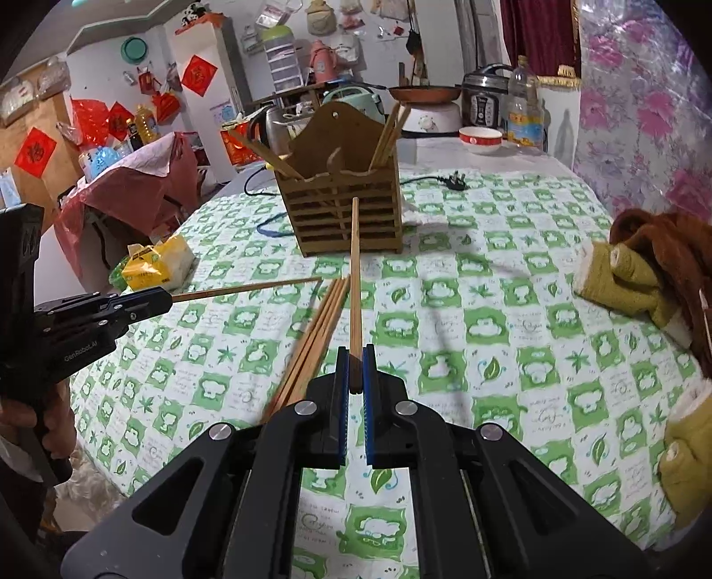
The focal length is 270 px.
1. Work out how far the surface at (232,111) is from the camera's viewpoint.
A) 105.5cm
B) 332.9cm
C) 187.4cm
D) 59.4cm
C
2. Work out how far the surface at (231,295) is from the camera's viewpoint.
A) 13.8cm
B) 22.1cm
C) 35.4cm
C
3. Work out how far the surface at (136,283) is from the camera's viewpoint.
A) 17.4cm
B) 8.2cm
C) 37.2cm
C
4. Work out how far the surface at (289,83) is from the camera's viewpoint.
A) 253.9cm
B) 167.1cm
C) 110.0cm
B
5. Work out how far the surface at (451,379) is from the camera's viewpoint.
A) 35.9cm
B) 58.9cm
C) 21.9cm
C
